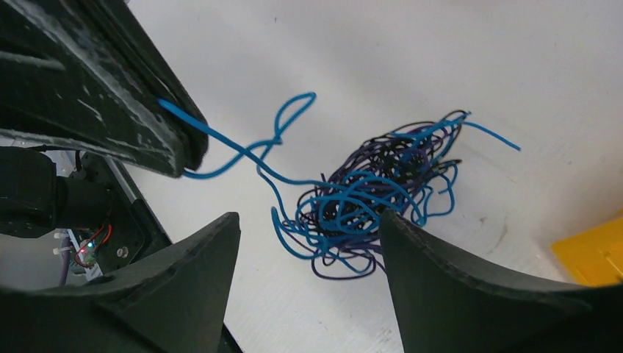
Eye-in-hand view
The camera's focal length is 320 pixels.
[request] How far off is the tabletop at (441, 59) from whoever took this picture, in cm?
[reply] 27.7 centimetres.
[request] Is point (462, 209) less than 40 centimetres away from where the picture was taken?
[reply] Yes.
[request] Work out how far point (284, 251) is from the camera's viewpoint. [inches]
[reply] 11.9 inches.
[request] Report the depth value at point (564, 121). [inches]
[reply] 9.0 inches.
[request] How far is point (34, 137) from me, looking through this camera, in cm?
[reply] 8.3 centimetres.
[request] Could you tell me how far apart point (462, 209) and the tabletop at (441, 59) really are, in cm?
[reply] 13.2 centimetres.
